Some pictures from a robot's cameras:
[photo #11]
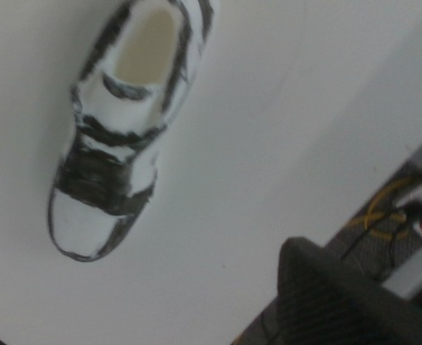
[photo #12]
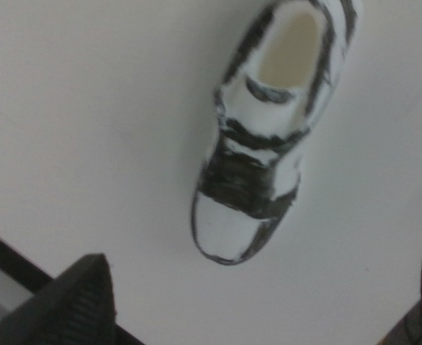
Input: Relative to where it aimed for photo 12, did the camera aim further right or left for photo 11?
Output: right
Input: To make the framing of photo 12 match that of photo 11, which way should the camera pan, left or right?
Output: right
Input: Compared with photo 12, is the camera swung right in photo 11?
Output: yes
